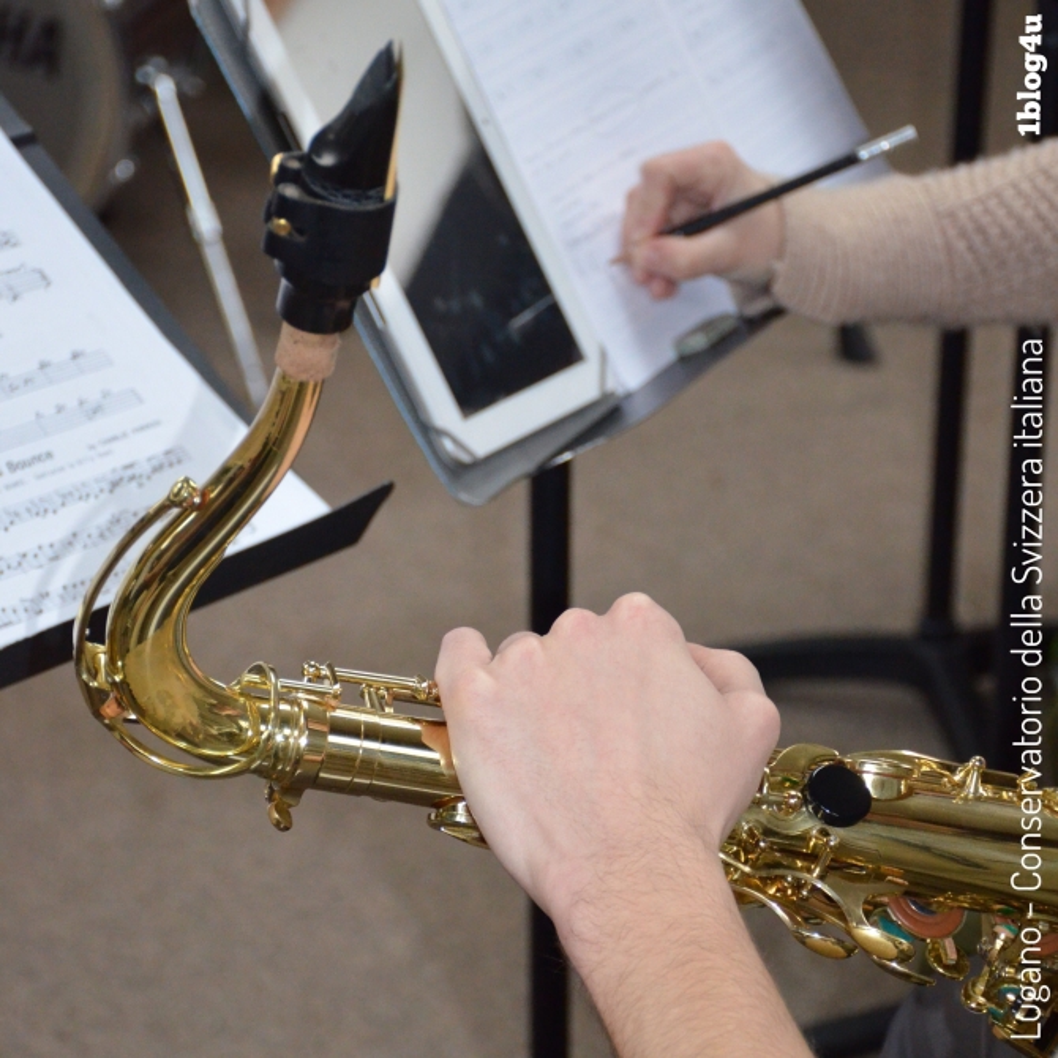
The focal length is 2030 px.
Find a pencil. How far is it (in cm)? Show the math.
Position in the image: (790, 185)
Endpoints: (613, 261), (916, 131)
Span in the image = √((916 − 613)² + (261 − 131)²) = 330 px
Physical span ≈ 16.0 cm
Depth = focal length × physical span ÷ span in the image = 2030 × 16.0 ÷ 330 = 98.4 cm
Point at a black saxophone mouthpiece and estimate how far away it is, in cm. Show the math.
Position in the image: (337, 206)
Endpoints: (302, 329), (390, 41)
Span in the image = √((390 − 302)² + (329 − 41)²) = 301 px
Physical span ≈ 9.7 cm
Depth = focal length × physical span ÷ span in the image = 2030 × 9.7 ÷ 301 = 65.4 cm
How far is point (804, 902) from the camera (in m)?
0.84
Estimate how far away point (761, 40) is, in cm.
100.3
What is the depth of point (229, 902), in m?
1.24
